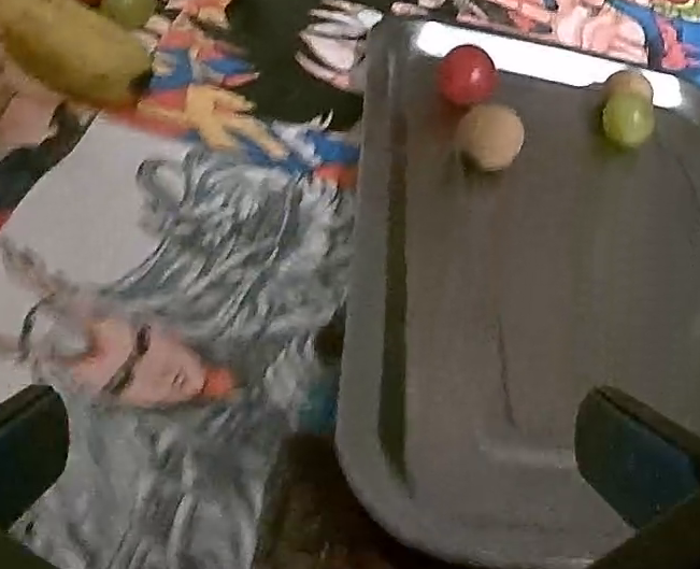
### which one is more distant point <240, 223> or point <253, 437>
Point <240, 223>.

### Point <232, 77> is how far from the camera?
341 millimetres.

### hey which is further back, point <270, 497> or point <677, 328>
Point <677, 328>.

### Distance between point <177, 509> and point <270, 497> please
23 millimetres.

